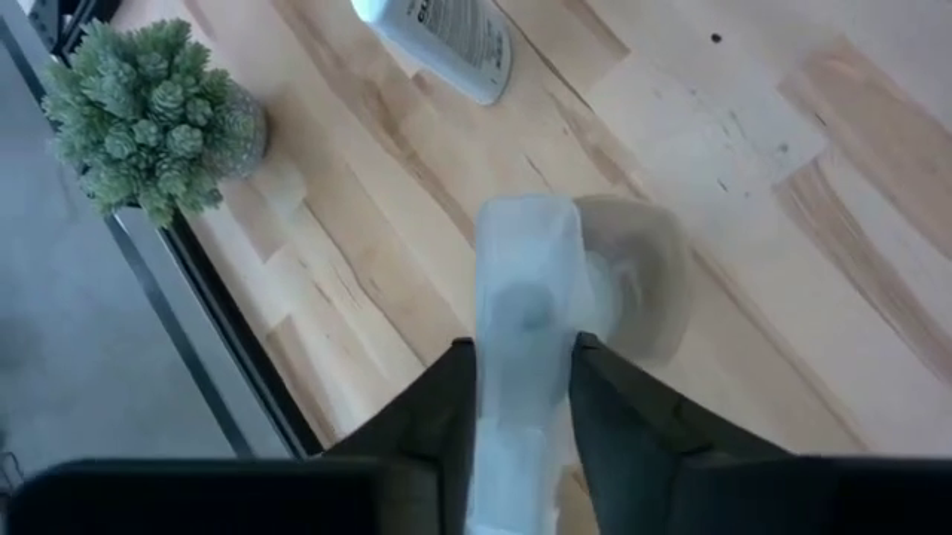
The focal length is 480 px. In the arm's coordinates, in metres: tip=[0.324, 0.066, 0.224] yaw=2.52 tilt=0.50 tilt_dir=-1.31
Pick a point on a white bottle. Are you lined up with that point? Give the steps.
White bottle: at (451, 31)
Going straight down, the gripper lands at: (634, 285)
Error right in the image ≈ -0.094 m
Error up in the image ≈ 0.153 m
Image right, in the arm's axes = (cos(yaw), sin(yaw)) = (cos(2.52), sin(2.52)) = (-0.813, 0.582)
Image up, in the arm's axes = (-sin(yaw), cos(yaw)) = (-0.582, -0.813)
Move = error right × image right + error up × image up = -0.094 × (-0.813, 0.582) + 0.153 × (-0.582, -0.813) = (-0.013, -0.179) m
Goal = tip + move = (0.324, 0.066) + (-0.013, -0.179) = (0.311, -0.113) m
Length of the move = √((-0.013)² + (-0.179)²) = 0.179 m
Lined up (within 0.02 m)? 0.179 ≥ 0.02, so no
